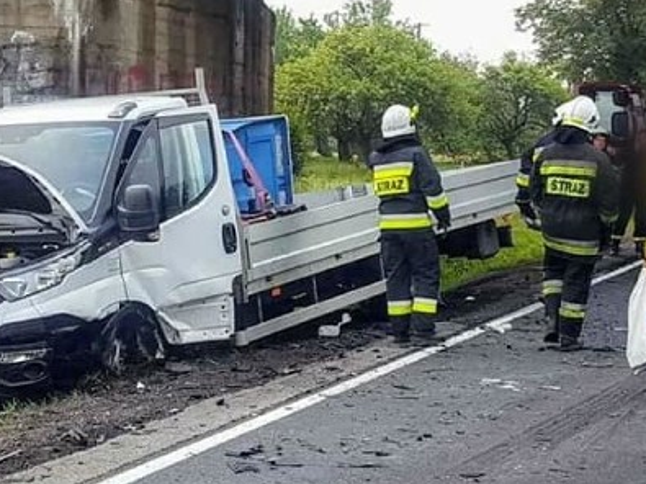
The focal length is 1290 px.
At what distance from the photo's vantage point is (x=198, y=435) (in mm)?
7019

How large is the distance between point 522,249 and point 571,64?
73.7 ft

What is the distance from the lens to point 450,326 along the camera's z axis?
1120cm

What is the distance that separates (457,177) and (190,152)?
4.41 meters

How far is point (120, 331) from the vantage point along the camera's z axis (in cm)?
859

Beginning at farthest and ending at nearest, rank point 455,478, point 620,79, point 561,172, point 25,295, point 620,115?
point 620,79 → point 620,115 → point 561,172 → point 25,295 → point 455,478

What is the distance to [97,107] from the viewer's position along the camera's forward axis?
932 cm

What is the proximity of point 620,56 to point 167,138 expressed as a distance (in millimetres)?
32678

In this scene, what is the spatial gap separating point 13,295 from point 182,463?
199cm

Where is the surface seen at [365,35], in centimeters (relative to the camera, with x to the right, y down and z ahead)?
(149, -731, 4573)

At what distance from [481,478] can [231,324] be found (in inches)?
142

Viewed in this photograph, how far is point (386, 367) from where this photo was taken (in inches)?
361

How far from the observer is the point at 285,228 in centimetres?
1021

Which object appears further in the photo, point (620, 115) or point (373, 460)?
point (620, 115)

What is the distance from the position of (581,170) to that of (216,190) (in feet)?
8.98

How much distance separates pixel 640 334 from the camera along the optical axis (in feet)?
26.8

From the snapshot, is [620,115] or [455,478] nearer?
[455,478]

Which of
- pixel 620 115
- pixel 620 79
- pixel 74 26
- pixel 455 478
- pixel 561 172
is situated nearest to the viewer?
pixel 455 478

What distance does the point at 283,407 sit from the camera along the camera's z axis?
7741 mm

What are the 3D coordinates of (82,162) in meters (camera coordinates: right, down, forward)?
(-1.65, -0.54, 8.81)

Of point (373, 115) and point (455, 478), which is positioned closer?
point (455, 478)

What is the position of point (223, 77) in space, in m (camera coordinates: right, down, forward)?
(-1.47, -2.42, 18.95)

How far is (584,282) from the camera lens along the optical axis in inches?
391
